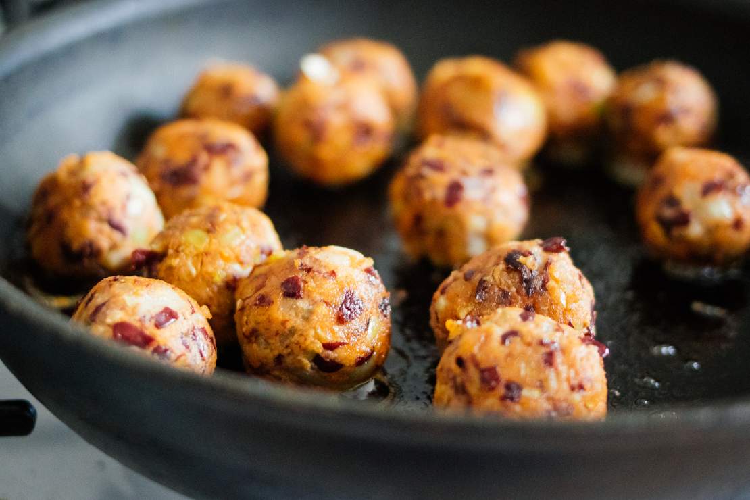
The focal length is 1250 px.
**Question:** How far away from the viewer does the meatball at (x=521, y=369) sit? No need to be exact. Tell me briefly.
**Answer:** Depth: 292 millimeters.

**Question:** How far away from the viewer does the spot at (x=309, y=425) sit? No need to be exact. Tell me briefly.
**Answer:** Depth: 261 millimeters.

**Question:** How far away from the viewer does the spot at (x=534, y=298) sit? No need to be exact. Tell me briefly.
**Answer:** Depth: 325 millimeters.

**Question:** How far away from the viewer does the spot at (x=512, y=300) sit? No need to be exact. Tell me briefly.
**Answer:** Depth: 326 millimeters.

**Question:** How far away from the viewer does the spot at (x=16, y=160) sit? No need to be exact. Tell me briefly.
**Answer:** Depth: 398 millimeters.

